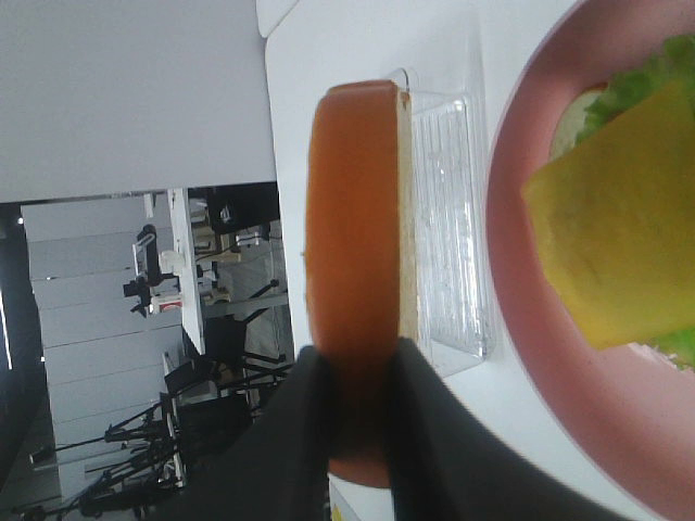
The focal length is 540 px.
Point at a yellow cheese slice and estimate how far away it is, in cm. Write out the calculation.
Location: (611, 205)
Edge pixels: (601, 129), (655, 335)
Size in the image = sqrt((655 - 601)^2 + (335 - 129)^2) = 213 px
Real size: about 8.0 cm
Depth = focal length * real size / size in the image = 540 * 8.0 / 213 = 20.3 cm
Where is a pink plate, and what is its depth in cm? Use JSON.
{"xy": [626, 406], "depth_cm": 24.4}
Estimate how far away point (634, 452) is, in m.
0.231
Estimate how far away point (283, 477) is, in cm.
6.8
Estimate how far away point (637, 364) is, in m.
0.242
